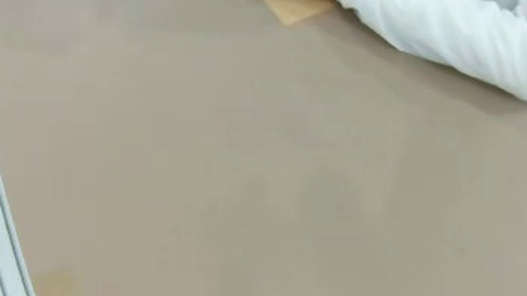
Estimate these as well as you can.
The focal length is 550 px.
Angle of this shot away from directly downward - 29°
